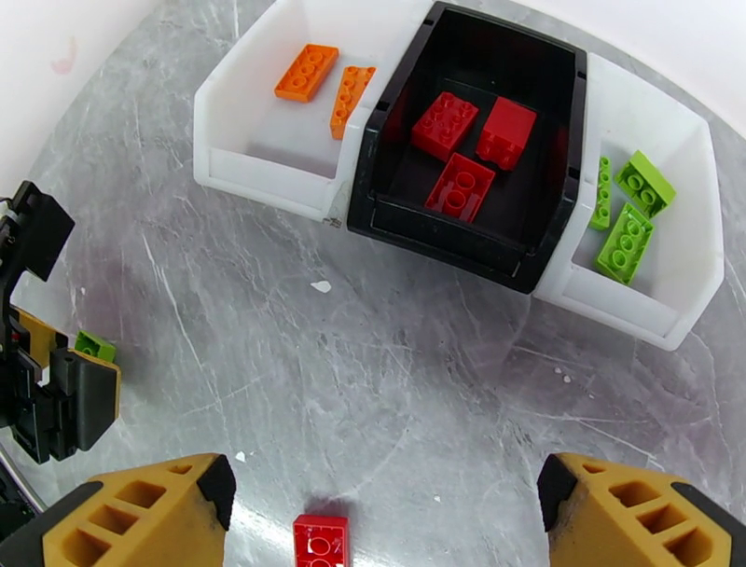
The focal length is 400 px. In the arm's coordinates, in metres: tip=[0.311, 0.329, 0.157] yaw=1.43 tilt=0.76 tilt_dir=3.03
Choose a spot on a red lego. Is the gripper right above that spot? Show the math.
Red lego: pixel (441, 129)
Spot straight below the gripper: (393, 432)
Gap right in the image ≈ 0.037 m
Gap up in the image ≈ 0.201 m
Image right, in the arm's axes = (cos(yaw), sin(yaw)) = (cos(1.43), sin(1.43)) = (0.140, 0.990)
Image up, in the arm's axes = (-sin(yaw), cos(yaw)) = (-0.990, 0.140)
Move = gap right * image right + gap up * image up = 0.037 * (0.140, 0.990) + 0.201 * (-0.990, 0.140) = (-0.194, 0.065) m
Goal = tip + move = (0.311, 0.329) + (-0.194, 0.065) = (0.117, 0.394) m
Length of the move = sqrt((-0.194)^2 + 0.065^2) = 0.205 m
Lined up (within 0.02 m)? 0.205 >= 0.02, so no
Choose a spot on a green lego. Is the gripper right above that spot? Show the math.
Green lego: pixel (623, 251)
Spot straight below the gripper: (393, 432)
Gap right in the image ≈ 0.170 m
Gap up in the image ≈ 0.113 m
Image right, in the arm's axes = (cos(yaw), sin(yaw)) = (cos(1.43), sin(1.43)) = (0.140, 0.990)
Image up, in the arm's axes = (-sin(yaw), cos(yaw)) = (-0.990, 0.140)
Move = gap right * image right + gap up * image up = 0.170 * (0.140, 0.990) + 0.113 * (-0.990, 0.140) = (-0.088, 0.184) m
Goal = tip + move = (0.311, 0.329) + (-0.088, 0.184) = (0.223, 0.513) m
Length of the move = sqrt((-0.088)^2 + 0.184^2) = 0.204 m
Lined up (within 0.02 m)? 0.204 >= 0.02, so no
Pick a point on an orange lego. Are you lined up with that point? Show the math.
Orange lego: pixel (355, 77)
Spot straight below the gripper: (393, 432)
Gap right in the image ≈ -0.026 m
Gap up in the image ≈ 0.257 m
Image right, in the arm's axes = (cos(yaw), sin(yaw)) = (cos(1.43), sin(1.43)) = (0.140, 0.990)
Image up, in the arm's axes = (-sin(yaw), cos(yaw)) = (-0.990, 0.140)
Move = gap right * image right + gap up * image up = -0.026 * (0.140, 0.990) + 0.257 * (-0.990, 0.140) = (-0.258, 0.010) m
Goal = tip + move = (0.311, 0.329) + (-0.258, 0.010) = (0.053, 0.339) m
Length of the move = sqrt((-0.258)^2 + 0.010^2) = 0.258 m
Lined up (within 0.02 m)? 0.258 >= 0.02, so no
